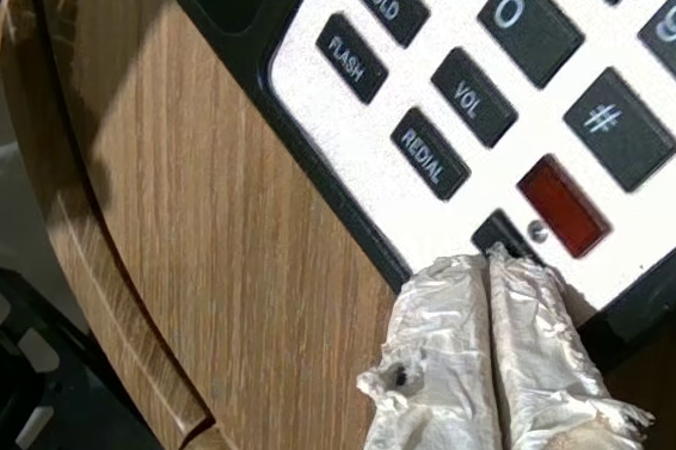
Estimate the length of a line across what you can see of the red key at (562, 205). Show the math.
Physical span ~ 1.5 cm
Endpoints: (533, 168), (594, 246)
Span in pixels = sqrt((594 - 533)**2 + (246 - 168)**2) = 99 px
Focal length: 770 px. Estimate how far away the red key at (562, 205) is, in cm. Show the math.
Distance from the camera = focal length * physical span / span in pixels = 770 * 1.5 / 99 = 11.7 cm
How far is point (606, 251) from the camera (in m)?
0.115
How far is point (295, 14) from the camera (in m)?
0.139
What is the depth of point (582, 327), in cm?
12.0
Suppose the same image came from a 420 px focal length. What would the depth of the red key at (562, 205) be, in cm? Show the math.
Distance from the camera = focal length * physical span / span in pixels = 420 * 1.5 / 99 = 6.4 cm
